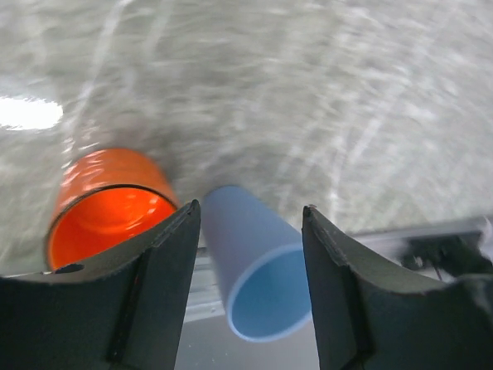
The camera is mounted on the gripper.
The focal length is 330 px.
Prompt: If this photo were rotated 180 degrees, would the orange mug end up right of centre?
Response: yes

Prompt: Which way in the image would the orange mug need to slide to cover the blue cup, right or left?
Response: right

